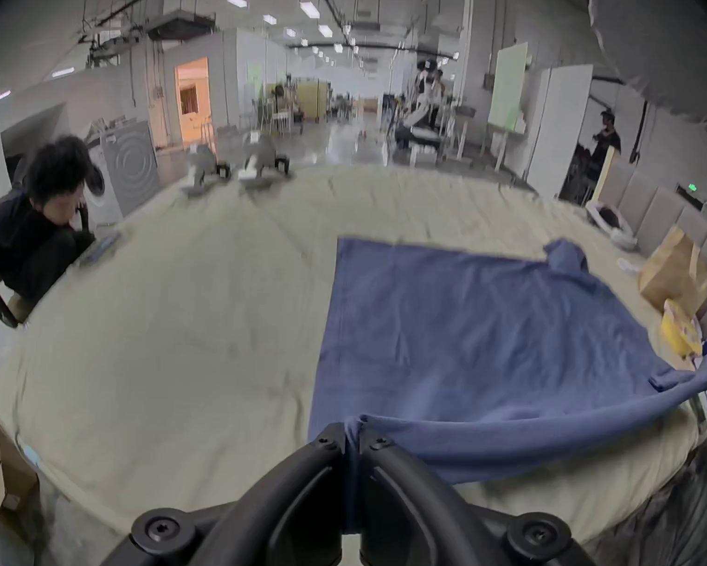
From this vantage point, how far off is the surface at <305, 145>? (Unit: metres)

About 3.96 m from the camera.

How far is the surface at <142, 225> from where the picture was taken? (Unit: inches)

About 23 in from the camera.

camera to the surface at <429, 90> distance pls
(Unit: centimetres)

Somewhere near 314 cm.

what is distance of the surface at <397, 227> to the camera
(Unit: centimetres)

About 56 cm.

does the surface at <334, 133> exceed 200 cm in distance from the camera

Yep

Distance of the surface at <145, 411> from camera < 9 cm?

Nope

